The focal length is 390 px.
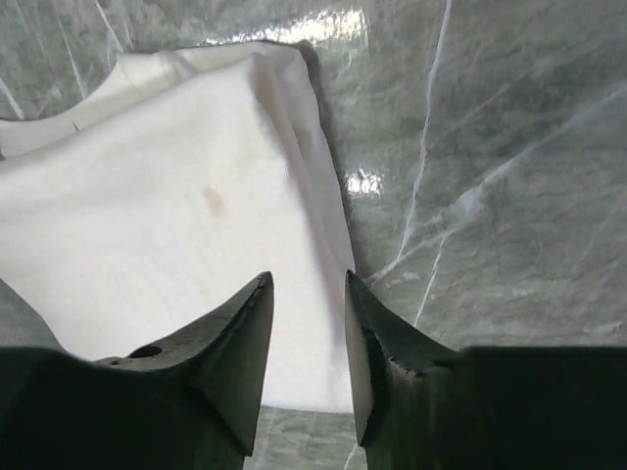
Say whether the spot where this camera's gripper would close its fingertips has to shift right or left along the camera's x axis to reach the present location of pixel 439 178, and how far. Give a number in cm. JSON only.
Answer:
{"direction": "right", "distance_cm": 6.4}

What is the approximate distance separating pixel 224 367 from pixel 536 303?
0.189 metres

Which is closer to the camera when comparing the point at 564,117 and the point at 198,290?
the point at 564,117

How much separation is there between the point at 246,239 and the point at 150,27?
0.117 m

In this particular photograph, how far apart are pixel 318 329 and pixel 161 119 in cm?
13.2

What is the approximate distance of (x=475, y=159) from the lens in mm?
181

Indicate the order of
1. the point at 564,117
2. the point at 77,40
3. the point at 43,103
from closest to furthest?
the point at 564,117 → the point at 77,40 → the point at 43,103

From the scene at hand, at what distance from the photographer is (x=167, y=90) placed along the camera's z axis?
0.171m

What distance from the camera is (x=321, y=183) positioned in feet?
0.643

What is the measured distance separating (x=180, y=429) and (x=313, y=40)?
0.544 feet

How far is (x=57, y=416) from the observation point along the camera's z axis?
37mm

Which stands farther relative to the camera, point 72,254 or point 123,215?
point 72,254

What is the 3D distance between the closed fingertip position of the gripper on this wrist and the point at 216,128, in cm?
7.9

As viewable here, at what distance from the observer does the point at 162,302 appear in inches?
10.00

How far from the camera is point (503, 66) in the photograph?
159 mm

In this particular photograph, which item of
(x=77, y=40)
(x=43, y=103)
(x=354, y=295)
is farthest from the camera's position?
(x=43, y=103)

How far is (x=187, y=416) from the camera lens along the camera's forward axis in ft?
0.199

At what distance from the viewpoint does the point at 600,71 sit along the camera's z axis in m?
0.151

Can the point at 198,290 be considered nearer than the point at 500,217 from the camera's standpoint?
No

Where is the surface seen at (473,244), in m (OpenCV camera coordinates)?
(0.080, 0.006, 0.203)

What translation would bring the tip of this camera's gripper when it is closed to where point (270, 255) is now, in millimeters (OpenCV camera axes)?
(-21, -7, 53)

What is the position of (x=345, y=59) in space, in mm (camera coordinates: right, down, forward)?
(11, -79, 175)

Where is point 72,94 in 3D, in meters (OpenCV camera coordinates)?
(-0.148, -0.083, 0.227)

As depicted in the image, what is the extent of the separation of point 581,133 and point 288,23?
0.137 metres

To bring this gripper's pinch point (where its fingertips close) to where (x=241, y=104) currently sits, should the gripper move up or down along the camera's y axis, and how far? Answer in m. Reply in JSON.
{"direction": "up", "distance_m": 0.071}

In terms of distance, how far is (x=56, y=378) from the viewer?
0.119 feet

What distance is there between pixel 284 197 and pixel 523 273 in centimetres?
13.2
